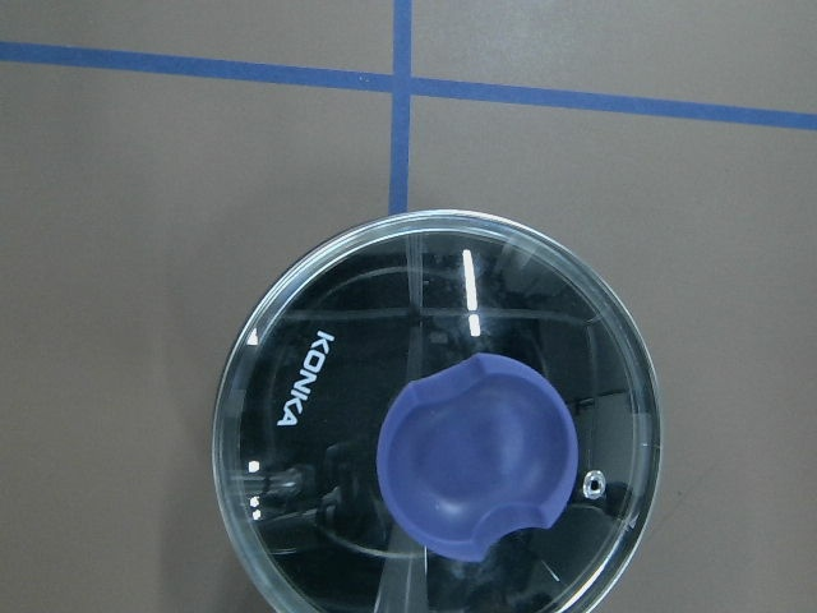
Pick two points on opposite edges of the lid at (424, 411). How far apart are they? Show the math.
True size ≈ 17.4 cm
Endpoints: (216, 411), (658, 411)
Size in pixels = 658 - 216 = 442 px
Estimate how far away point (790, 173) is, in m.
0.357
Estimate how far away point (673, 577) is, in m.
0.331
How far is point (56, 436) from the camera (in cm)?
29.1
